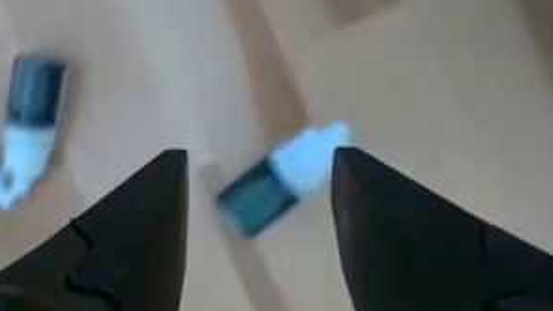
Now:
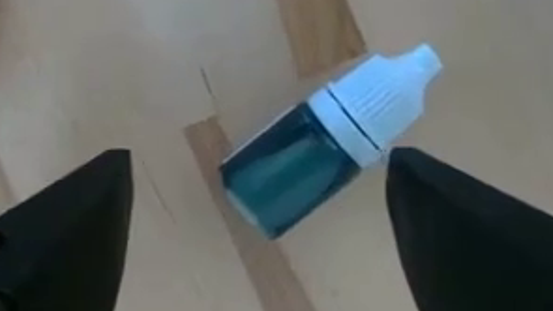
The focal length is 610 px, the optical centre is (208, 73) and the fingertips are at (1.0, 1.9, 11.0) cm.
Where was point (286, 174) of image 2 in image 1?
[257, 199]
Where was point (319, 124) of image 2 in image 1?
[277, 169]
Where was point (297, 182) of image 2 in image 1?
[263, 204]
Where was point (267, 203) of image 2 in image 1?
[245, 217]
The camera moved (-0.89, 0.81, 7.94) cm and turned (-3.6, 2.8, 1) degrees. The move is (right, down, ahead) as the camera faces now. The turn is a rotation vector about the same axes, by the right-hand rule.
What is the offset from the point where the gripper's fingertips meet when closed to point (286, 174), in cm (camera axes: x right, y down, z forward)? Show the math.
In image 1: (257, 199)
Lens distortion: small
With the camera's turn undone = (257, 199) rotated by (3.6, -2.8, -1) degrees = (229, 159)
Parallax in x = 229 − 286 = -57 px
Pixels from centre = 229 − 208 = 21 px
Depth = (focal length × move right − pixels from centre × move ahead) / parallax = (610 × (-0.89) − 21 × 7.94) / (-57) = (-542.9 − 166.74) / (-57) = -709.64 / (-57) = 12.4 cm
Right of the camera = (x − centre x) × depth / focal length = (286 − 208) × 12.4 / 610 = 1.6 cm
Down from the camera = (y − centre y) × depth / focal length = (174 − 73) × 12.4 / 610 = 2.1 cm
From the fingertips = (right, down, depth) − fingertips = (1.6, 2.1, 12.4) − (1.0, 1.9, 11.0) = (0.6, 0.2, 1.4) cm
Between the fingers? maybe
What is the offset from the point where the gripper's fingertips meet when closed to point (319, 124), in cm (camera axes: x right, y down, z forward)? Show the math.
In image 1: (277, 169)
Lens distortion: small
With the camera's turn undone = (277, 169) rotated by (3.6, -2.8, -1) degrees = (248, 129)
Parallax in x = 248 − 319 = -71 px
Pixels from centre = 248 − 208 = 40 px
Depth = (focal length × move right − pixels from centre × move ahead) / parallax = (610 × (-0.89) − 40 × 7.94) / (-71) = (-542.9 − 317.6) / (-71) = -860.5 / (-71) = 12.1 cm
Right of the camera = (x − centre x) × depth / focal length = (319 − 208) × 12.1 / 610 = 2.2 cm
Down from the camera = (y − centre y) × depth / focal length = (124 − 73) × 12.1 / 610 = 1.0 cm
From the fingertips = (right, down, depth) − fingertips = (2.2, 1.0, 12.1) − (1.0, 1.9, 11.0) = (1.2, -0.9, 1.1) cm
Between the fingers? maybe
